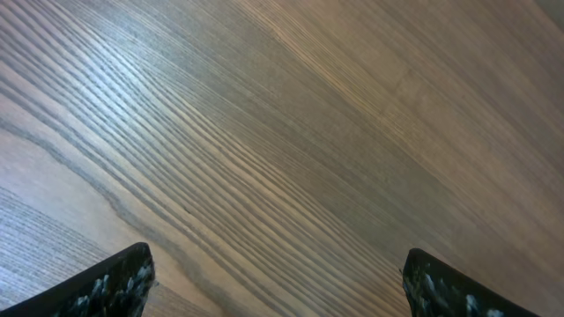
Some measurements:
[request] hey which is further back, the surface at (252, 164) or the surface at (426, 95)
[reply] surface at (426, 95)
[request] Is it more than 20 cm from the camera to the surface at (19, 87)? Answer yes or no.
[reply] yes
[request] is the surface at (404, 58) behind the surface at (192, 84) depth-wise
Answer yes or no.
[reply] yes
